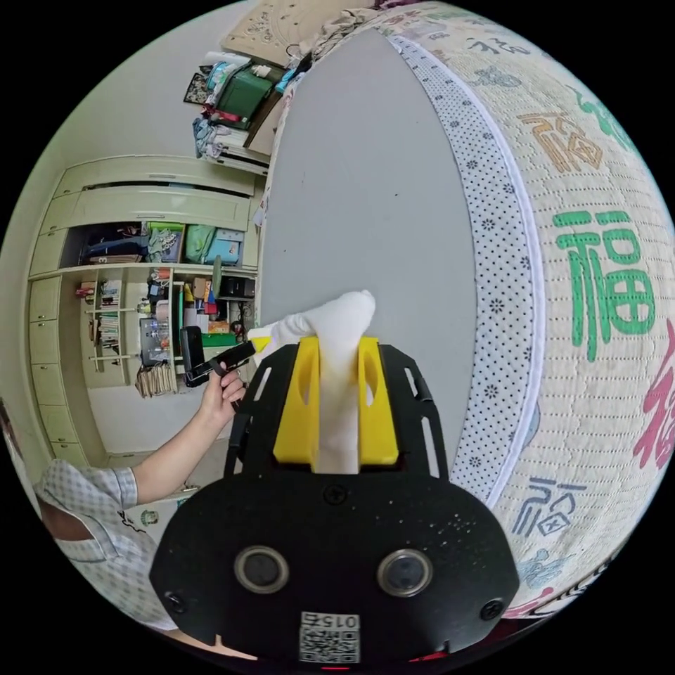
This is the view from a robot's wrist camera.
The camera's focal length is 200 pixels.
Which is the more faraway one, the spot at (309, 221) or the spot at (190, 200)? Answer in a sentence.
Of the two, the spot at (309, 221) and the spot at (190, 200), the farther is the spot at (190, 200).
What distance is the spot at (481, 483) from the camera at? I need it in mm. Answer in a sentence.
The photo places the spot at (481, 483) at a depth of 126 millimeters.
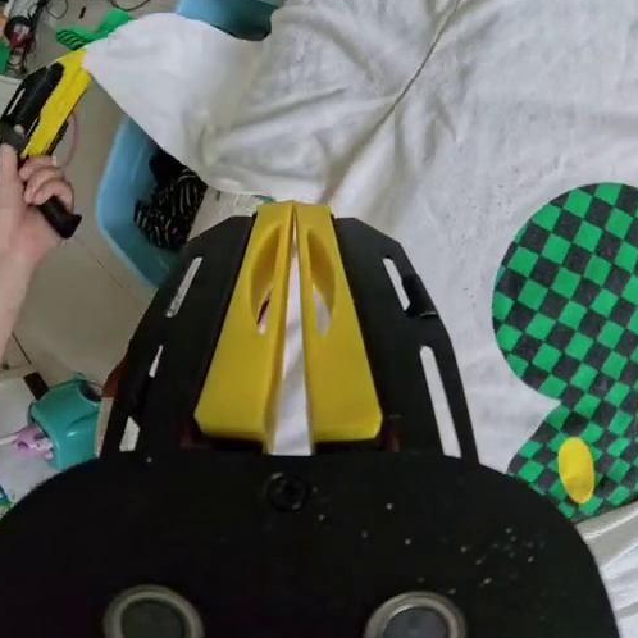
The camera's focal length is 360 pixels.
Which is the more faraway one, the spot at (104, 279) or the spot at (565, 319)? Answer in a sentence.
Of the two, the spot at (104, 279) and the spot at (565, 319), the farther is the spot at (104, 279).
What distance is the spot at (41, 372) from the camera at? I need it in mm. Answer in a sentence.
The photo places the spot at (41, 372) at a depth of 1574 millimeters.
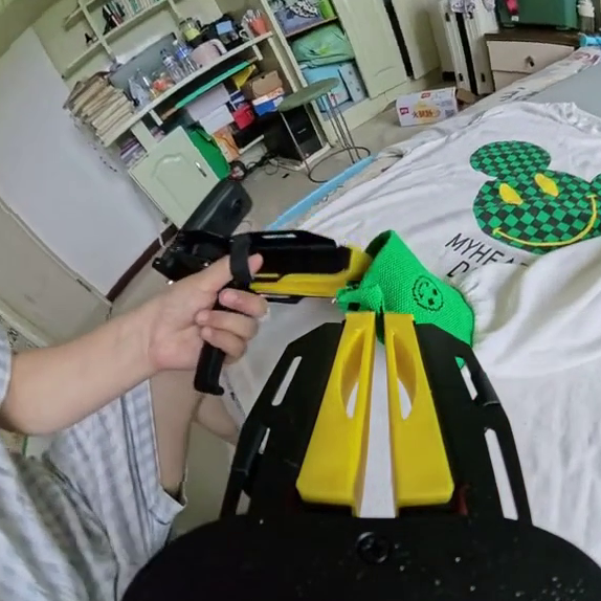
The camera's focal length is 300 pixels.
Which is the more faraway one, the spot at (572, 148) or the spot at (242, 171)? Answer in a sentence.
Of the two, the spot at (572, 148) and the spot at (242, 171), the farther is the spot at (242, 171).
What distance is the spot at (571, 212) from the camera at? I need it in mm. Answer in a sentence.
The photo places the spot at (571, 212) at a depth of 246 millimeters.
